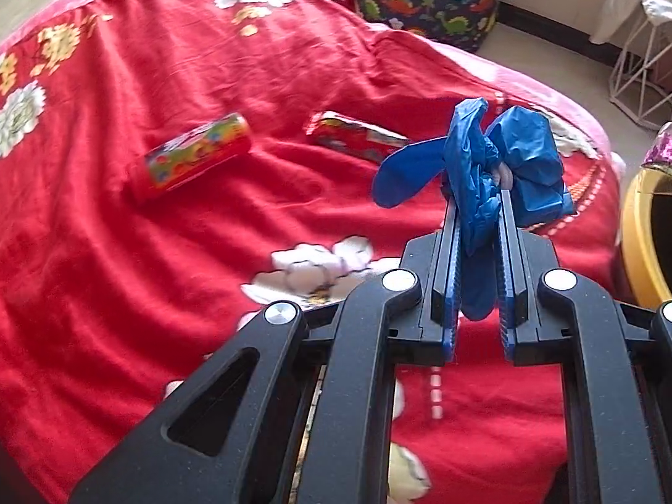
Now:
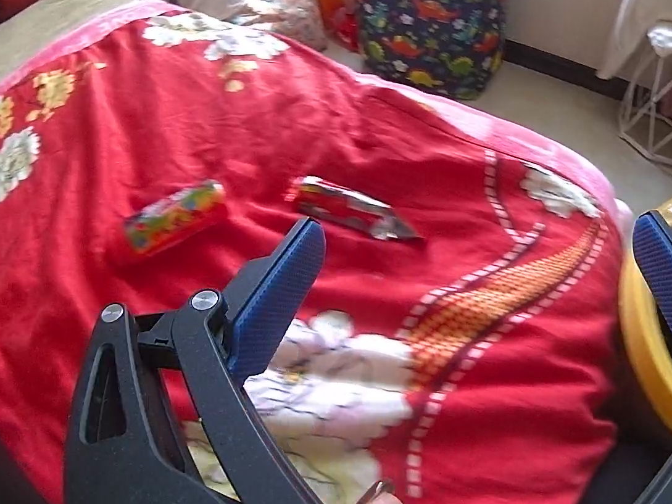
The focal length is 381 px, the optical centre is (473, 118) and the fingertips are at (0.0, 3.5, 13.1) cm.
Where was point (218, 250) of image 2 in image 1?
[239, 182]
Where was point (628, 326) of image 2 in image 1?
[628, 256]
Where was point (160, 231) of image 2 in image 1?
[183, 163]
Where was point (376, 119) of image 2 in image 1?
[392, 59]
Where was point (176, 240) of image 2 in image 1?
[197, 172]
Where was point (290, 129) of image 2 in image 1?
[307, 69]
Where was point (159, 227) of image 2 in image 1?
[182, 159]
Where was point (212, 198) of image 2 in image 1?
[236, 130]
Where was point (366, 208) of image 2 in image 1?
[385, 140]
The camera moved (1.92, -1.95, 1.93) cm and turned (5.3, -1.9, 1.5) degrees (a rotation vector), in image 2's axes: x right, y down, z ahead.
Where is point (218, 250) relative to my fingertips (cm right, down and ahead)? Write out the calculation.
Same point in image 1: (239, 182)
Lens distortion: too large to triangulate
Estimated depth ~ 19.5 cm
Right of the camera ~ -16.5 cm
Down from the camera ~ 8.6 cm
From the fingertips = (right, down, depth) - fingertips = (-16.5, 8.6, 19.5) - (0.0, 3.5, 13.1) = (-16.5, 5.1, 6.4) cm
If I closed now, would that point be between the fingertips? no
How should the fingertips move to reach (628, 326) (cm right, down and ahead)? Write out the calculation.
Same point in image 1: (628, 256)
Lens distortion: too large to triangulate
Estimated depth ~ 20.7 cm
Right of the camera ~ 10.1 cm
Down from the camera ~ 13.7 cm
From the fingertips = (right, down, depth) - fingertips = (10.1, 13.7, 20.7) - (0.0, 3.5, 13.1) = (10.1, 10.2, 7.6) cm
If I closed now, would that point be between the fingertips? no
